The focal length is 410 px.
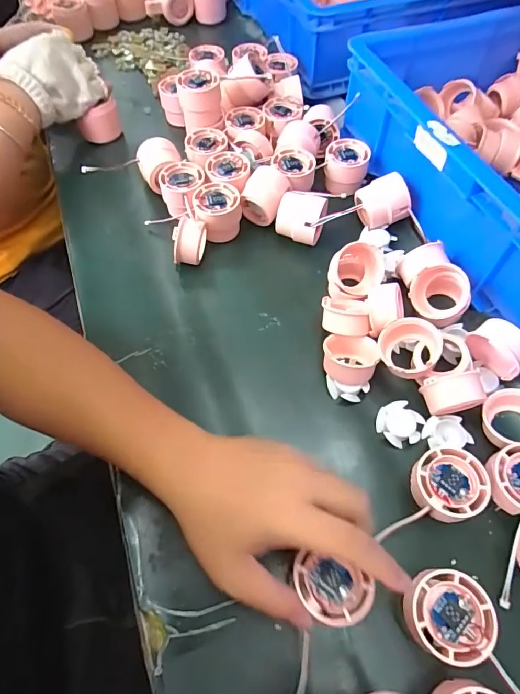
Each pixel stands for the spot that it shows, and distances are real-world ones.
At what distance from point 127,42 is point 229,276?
1.851 feet

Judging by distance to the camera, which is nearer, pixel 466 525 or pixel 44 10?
pixel 466 525

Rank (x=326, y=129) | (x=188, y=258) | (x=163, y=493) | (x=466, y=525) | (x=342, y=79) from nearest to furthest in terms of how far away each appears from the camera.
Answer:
(x=163, y=493) < (x=466, y=525) < (x=188, y=258) < (x=326, y=129) < (x=342, y=79)

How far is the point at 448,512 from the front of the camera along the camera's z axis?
0.310 meters

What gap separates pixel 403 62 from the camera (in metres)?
0.514

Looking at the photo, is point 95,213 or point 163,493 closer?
point 163,493

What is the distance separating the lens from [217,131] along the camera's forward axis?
0.533 m

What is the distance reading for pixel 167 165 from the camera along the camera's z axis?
50.3 cm

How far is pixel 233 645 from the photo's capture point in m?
0.302

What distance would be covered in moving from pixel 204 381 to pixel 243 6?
2.563ft

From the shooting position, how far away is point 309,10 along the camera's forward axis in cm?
54.6

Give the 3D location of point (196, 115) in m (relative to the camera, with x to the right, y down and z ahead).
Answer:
(-0.081, -0.293, 0.524)

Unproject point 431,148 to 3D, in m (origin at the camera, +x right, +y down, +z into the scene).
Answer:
(0.167, -0.193, 0.402)

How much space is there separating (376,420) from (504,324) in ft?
0.466

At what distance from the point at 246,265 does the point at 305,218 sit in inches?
3.41

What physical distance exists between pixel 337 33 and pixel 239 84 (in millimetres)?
156

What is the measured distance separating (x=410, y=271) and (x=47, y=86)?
484 mm

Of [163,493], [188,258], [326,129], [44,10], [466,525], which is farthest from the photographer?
[44,10]

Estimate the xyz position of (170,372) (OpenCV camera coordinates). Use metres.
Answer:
(-0.090, 0.026, 0.418)

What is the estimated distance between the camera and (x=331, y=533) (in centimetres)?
25.6

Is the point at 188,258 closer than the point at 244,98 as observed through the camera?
Yes

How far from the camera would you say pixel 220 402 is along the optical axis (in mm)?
410

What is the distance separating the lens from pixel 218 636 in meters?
0.304
